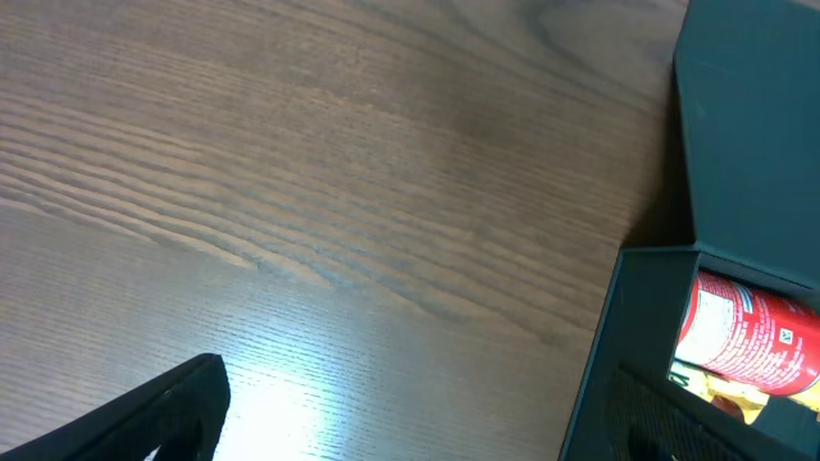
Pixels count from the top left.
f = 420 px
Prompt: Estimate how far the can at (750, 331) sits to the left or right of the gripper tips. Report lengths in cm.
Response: 20.9 centimetres to the right

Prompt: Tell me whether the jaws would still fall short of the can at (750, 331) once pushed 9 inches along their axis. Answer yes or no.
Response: no

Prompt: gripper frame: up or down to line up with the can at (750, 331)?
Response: down

